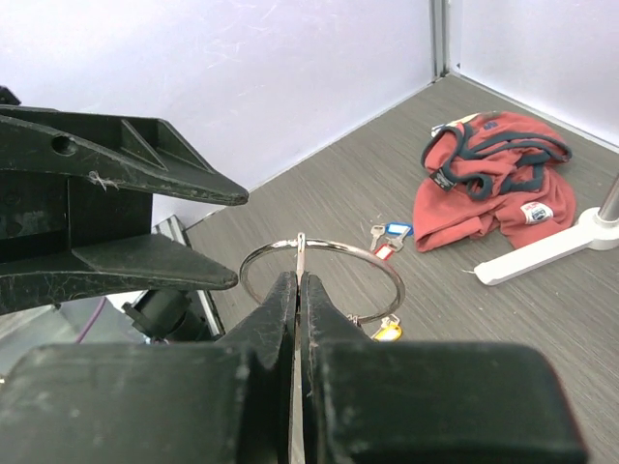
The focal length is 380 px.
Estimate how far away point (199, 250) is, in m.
0.769
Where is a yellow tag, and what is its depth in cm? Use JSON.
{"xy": [392, 333], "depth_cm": 54.2}
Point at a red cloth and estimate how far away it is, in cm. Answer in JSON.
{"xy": [448, 217], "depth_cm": 60.3}
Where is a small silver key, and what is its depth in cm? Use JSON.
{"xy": [377, 231], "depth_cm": 66.3}
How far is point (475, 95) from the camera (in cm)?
80.6
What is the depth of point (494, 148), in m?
0.601
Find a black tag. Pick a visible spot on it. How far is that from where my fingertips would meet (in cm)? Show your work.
Where the fingertips would meet: at (298, 281), depth ~ 14.9 cm
Black tag: at (437, 176), depth ~ 60.3 cm
Ahead = object depth - fingertip depth = 60.3 - 14.9 = 45.4 cm
Right of the fingertips ~ 21.5 cm
Down from the fingertips ~ -11.3 cm
Distance = sqrt(ahead**2 + right**2 + down**2) = sqrt(45.4**2 + 21.5**2 + (-11.3)**2) = 51.5 cm
